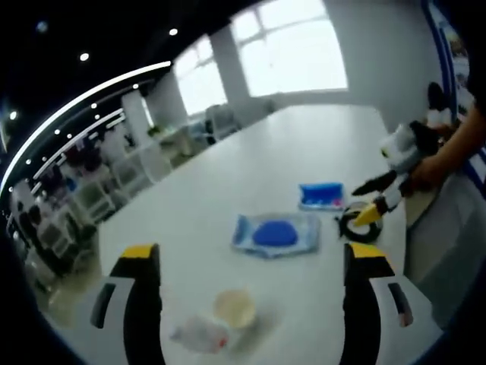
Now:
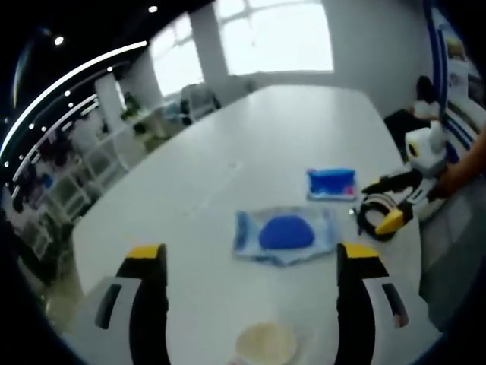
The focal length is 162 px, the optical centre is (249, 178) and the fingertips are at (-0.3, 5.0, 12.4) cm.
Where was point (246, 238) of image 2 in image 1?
[242, 236]
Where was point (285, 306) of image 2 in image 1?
[265, 289]
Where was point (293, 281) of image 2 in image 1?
[275, 271]
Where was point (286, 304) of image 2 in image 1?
[266, 288]
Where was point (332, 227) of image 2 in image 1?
[313, 231]
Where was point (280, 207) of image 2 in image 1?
[273, 214]
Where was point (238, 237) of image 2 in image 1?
[236, 235]
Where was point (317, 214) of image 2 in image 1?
[303, 220]
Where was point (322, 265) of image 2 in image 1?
[301, 260]
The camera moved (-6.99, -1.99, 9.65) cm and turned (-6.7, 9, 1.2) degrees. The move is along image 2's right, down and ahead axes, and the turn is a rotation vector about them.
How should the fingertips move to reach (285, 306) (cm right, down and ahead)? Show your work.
In image 1: (265, 289)
Lens distortion: too large to triangulate
Depth ≈ 20.4 cm
Right of the camera ≈ 6.1 cm
Down from the camera ≈ 21.4 cm
From the fingertips = (right, down, depth) - fingertips = (6.1, 21.4, 20.4) - (-0.3, 5.0, 12.4) = (6.4, 16.4, 8.0) cm
Is that point where the fingertips would close? no
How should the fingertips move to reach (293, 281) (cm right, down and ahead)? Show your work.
In image 1: (275, 271)
Lens distortion: too large to triangulate
Depth ≈ 23.6 cm
Right of the camera ≈ 7.8 cm
Down from the camera ≈ 18.2 cm
From the fingertips = (right, down, depth) - fingertips = (7.8, 18.2, 23.6) - (-0.3, 5.0, 12.4) = (8.1, 13.2, 11.2) cm
Is that point where the fingertips would close? no
